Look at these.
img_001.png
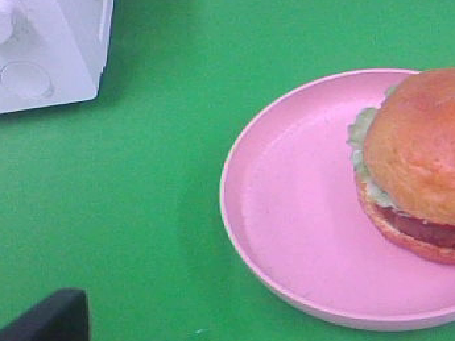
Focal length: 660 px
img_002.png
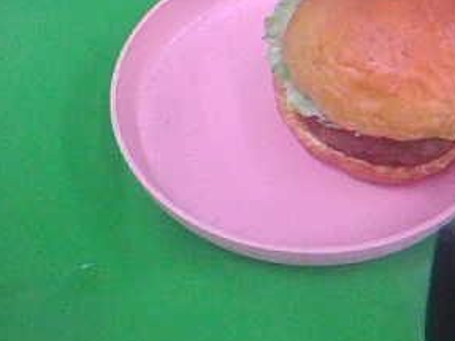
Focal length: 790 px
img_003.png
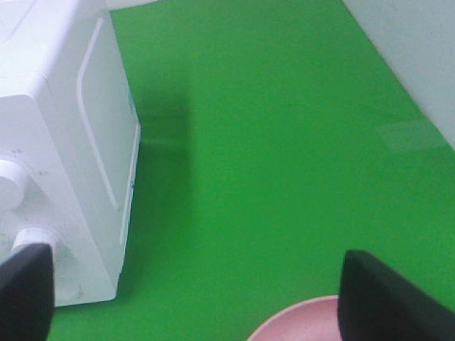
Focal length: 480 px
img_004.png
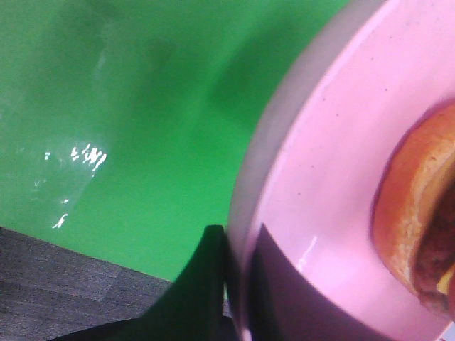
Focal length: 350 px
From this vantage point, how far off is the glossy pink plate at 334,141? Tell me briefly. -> 5.2 in or so.
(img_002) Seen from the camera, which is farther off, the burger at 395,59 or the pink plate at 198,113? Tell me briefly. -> The pink plate, by depth.
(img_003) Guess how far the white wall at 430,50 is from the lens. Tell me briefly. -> About 23.1 in.
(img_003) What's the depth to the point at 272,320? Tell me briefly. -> 15.3 in, roughly.
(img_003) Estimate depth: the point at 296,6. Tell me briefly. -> I'd estimate 34.6 in.
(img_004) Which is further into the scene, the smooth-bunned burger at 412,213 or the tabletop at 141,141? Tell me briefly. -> The tabletop lies farther out.
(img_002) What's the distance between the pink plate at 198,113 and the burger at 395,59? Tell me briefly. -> Best guess: 5.5 in.
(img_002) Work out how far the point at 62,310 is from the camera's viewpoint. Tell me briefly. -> 15.3 in or so.
